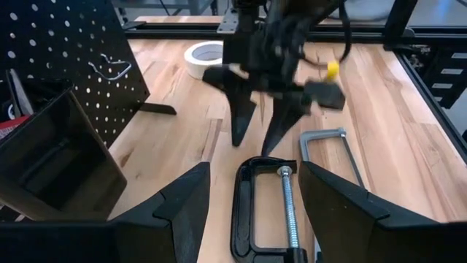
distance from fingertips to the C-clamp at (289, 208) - 7.6 inches
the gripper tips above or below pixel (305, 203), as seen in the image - above
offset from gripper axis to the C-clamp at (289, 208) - 2.1 inches to the right, then 4.9 inches down
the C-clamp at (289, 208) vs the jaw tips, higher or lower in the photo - lower
